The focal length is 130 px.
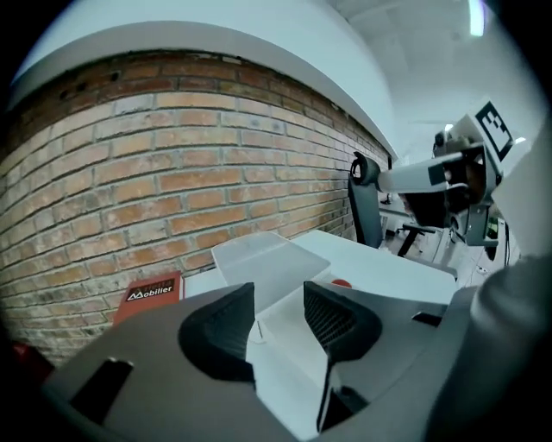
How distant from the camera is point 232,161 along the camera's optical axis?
0.348m

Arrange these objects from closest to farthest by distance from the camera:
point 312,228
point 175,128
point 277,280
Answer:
point 277,280 < point 175,128 < point 312,228

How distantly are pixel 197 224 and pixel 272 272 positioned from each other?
24.6 cm

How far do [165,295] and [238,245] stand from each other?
0.215 metres

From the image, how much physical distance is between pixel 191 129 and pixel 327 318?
1.432ft

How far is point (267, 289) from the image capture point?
192 mm

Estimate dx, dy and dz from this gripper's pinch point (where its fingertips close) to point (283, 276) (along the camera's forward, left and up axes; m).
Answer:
(0.110, -0.004, -0.047)

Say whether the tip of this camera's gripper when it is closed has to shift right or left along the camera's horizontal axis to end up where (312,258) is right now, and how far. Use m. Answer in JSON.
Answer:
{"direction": "right", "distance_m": 0.068}

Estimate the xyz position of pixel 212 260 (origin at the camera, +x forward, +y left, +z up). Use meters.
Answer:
(0.368, 0.198, -0.123)

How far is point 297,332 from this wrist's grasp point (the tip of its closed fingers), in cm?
14.3

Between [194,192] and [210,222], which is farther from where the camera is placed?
[210,222]

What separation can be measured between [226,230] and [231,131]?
0.297 metres

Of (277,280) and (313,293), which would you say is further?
(277,280)

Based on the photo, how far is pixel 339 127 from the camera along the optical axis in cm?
62.2

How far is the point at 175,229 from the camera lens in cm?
29.2

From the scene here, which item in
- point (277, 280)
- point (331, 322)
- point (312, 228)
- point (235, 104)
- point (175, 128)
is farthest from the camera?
point (312, 228)

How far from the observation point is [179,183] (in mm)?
279

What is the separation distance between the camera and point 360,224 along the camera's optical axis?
52.1cm

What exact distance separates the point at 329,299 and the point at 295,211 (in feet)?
1.581

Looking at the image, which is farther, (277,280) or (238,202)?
(238,202)

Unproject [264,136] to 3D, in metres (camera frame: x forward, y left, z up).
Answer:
(0.388, 0.041, 0.278)

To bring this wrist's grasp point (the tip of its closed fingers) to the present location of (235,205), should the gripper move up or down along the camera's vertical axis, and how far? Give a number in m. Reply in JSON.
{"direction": "up", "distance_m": 0.097}

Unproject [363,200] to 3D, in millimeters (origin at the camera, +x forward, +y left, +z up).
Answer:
(562, -423, 96)

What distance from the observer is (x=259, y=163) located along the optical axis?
40.0 cm

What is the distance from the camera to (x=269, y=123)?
386 millimetres

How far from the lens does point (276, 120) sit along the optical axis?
398 mm

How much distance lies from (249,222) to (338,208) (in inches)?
22.55
